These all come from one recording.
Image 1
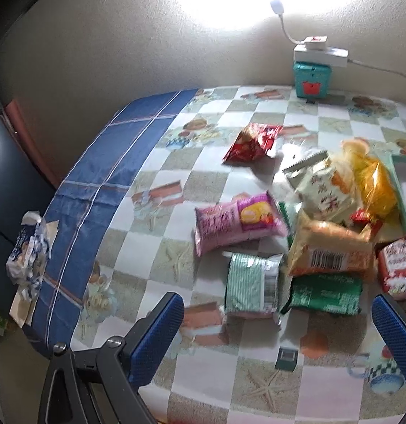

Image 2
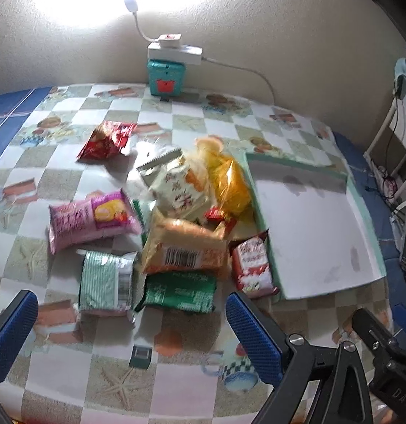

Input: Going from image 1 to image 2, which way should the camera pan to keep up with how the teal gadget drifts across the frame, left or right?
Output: left
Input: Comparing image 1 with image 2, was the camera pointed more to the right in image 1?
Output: no
